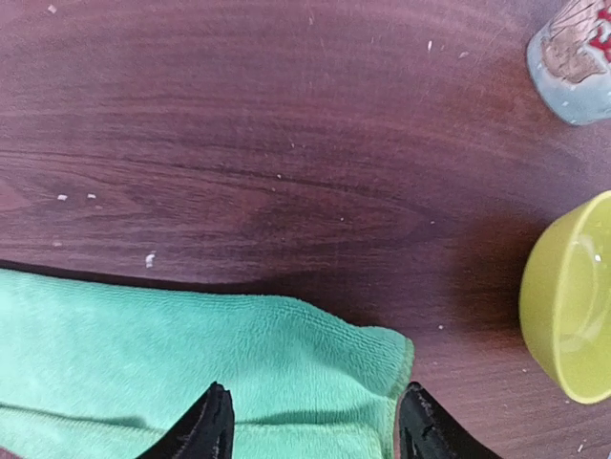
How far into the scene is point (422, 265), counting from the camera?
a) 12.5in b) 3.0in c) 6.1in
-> c)
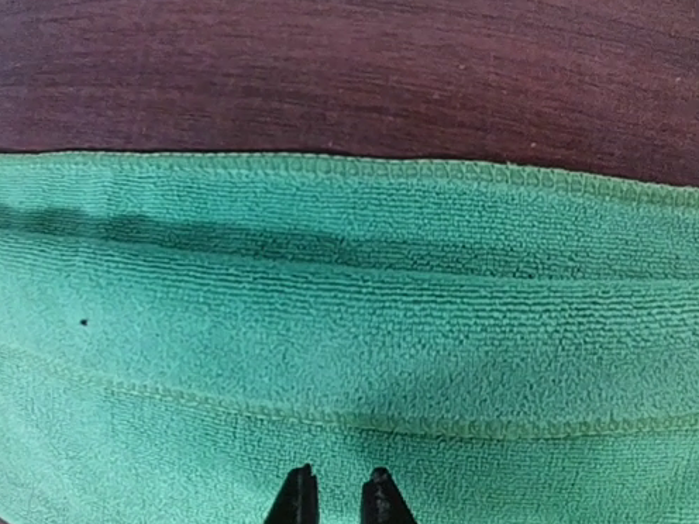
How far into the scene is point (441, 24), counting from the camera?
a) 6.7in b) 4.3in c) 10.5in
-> b)
